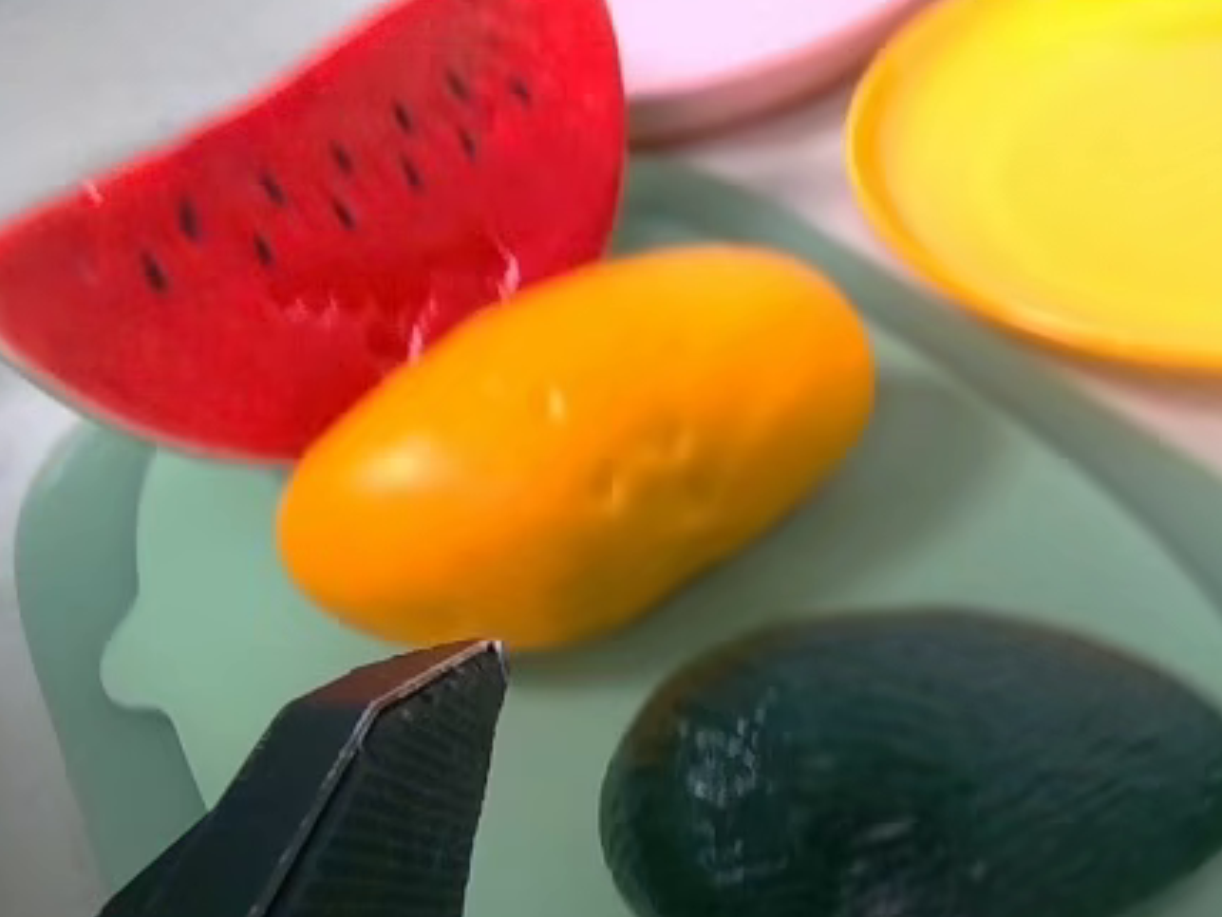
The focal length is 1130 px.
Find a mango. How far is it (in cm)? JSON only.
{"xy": [619, 422], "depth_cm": 18.5}
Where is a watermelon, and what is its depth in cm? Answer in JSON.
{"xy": [215, 294], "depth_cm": 23.2}
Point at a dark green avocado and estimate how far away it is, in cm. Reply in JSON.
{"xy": [867, 815], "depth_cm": 13.5}
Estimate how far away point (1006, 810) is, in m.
0.136
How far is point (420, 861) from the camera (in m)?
0.079
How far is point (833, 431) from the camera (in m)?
0.200
